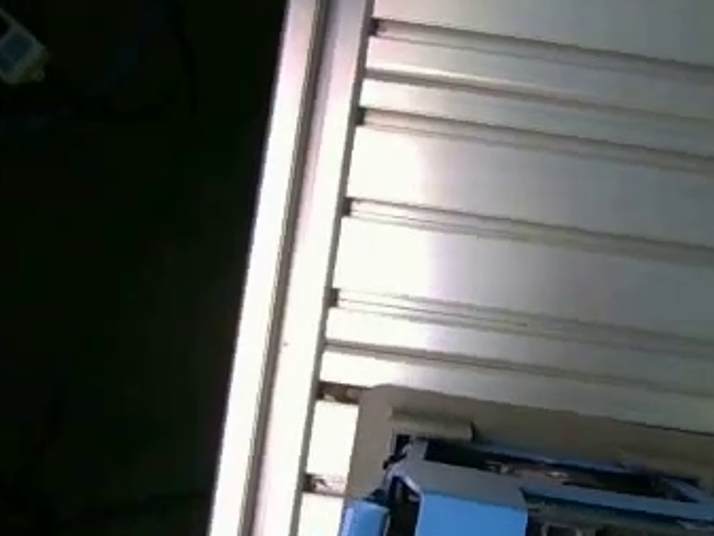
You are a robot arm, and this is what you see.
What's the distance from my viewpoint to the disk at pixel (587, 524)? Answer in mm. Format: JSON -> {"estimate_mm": 200}
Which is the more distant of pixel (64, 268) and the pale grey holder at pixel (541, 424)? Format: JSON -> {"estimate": "pixel (64, 268)"}
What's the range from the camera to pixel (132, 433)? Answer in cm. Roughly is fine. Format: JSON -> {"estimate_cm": 123}
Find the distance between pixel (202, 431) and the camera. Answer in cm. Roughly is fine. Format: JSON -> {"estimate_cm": 122}
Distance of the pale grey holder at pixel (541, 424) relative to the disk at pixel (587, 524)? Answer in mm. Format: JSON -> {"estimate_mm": 146}
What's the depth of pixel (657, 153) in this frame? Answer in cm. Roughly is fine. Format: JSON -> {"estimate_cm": 35}
